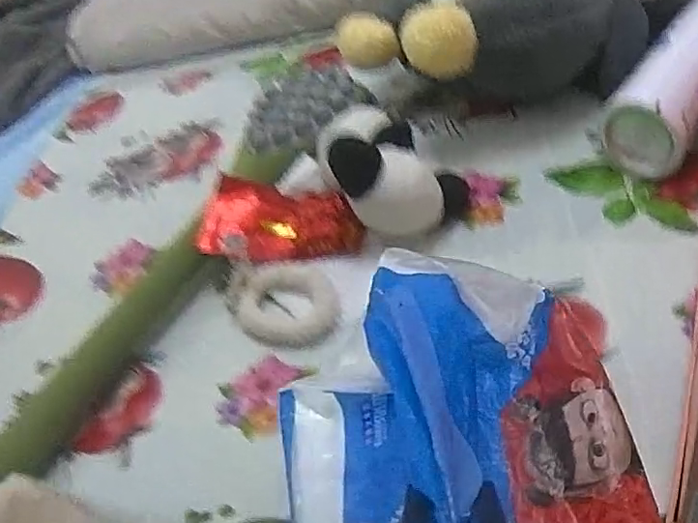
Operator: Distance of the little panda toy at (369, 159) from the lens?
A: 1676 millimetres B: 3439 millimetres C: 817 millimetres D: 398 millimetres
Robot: D
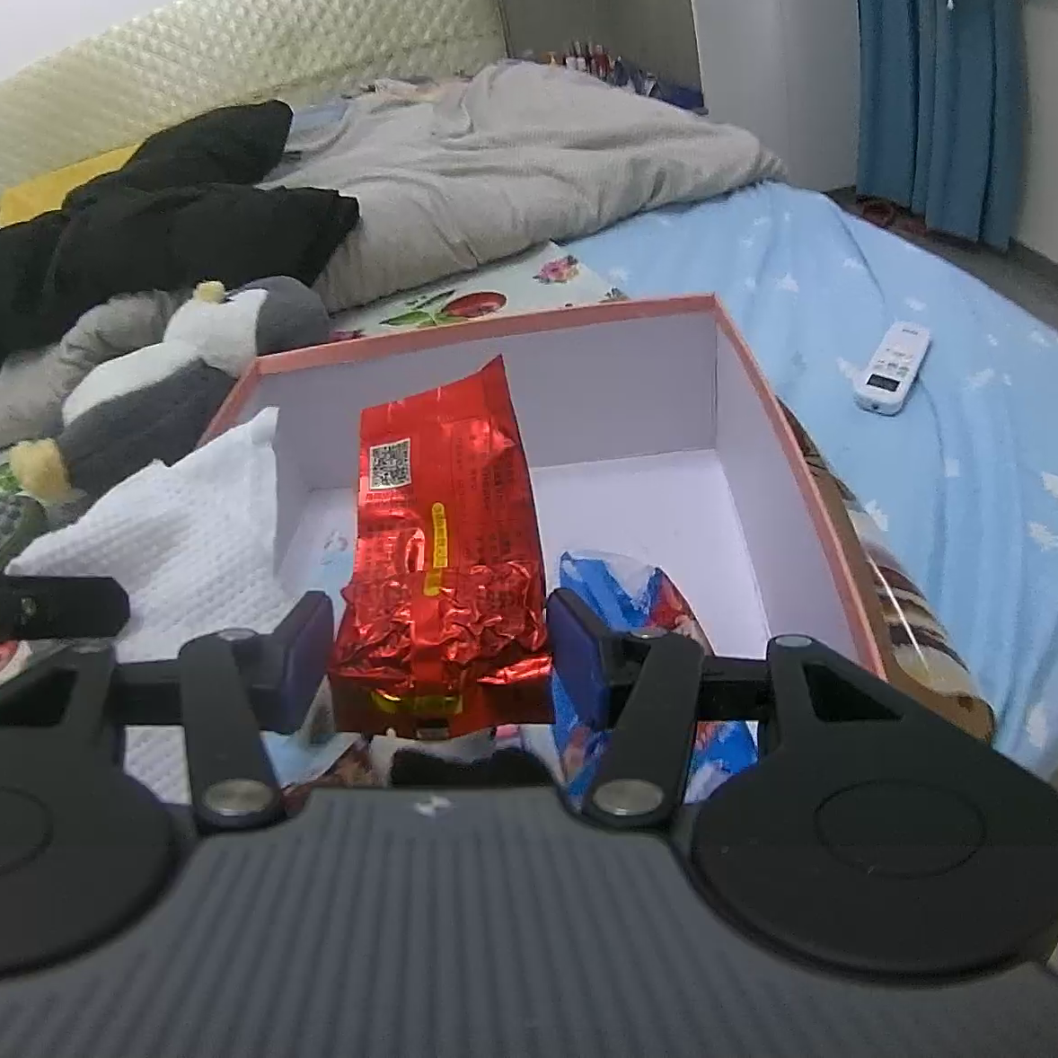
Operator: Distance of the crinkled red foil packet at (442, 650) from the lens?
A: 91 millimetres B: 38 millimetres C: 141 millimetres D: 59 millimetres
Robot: C
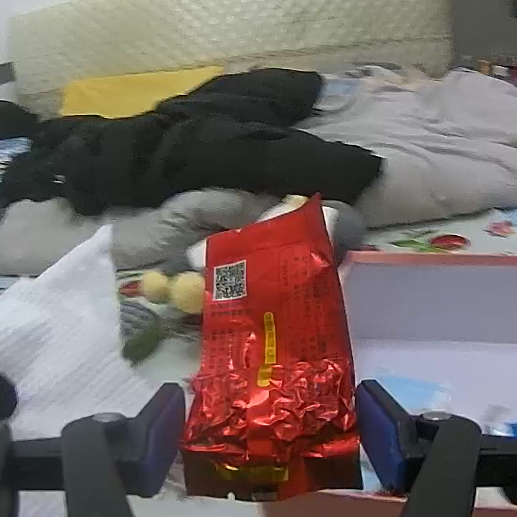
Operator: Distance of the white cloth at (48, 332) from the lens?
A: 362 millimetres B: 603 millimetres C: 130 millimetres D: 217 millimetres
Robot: D
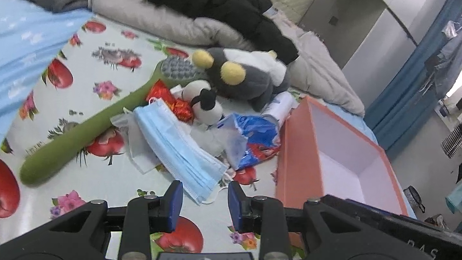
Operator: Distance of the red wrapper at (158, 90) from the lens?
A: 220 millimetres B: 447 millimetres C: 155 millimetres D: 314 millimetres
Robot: B
